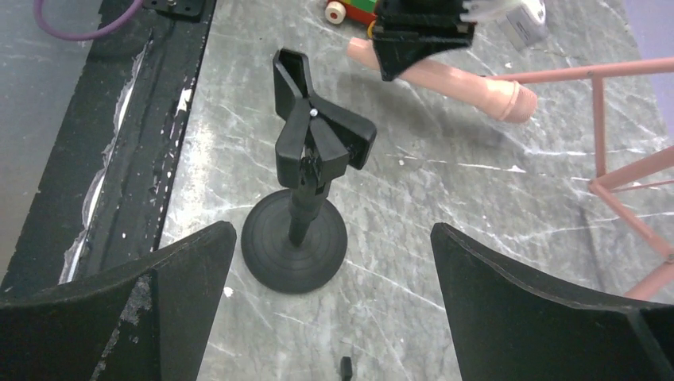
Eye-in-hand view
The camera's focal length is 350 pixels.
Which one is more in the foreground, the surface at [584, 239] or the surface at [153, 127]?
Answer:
The surface at [153, 127]
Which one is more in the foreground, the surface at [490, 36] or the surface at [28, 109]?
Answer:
The surface at [28, 109]
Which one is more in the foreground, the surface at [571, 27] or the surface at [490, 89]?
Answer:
The surface at [490, 89]
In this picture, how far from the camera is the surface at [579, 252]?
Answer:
~432 millimeters
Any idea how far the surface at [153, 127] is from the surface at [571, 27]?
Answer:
~674 millimeters
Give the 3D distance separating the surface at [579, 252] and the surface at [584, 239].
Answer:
~21 millimeters
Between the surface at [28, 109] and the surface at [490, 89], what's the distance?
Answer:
~504 millimeters
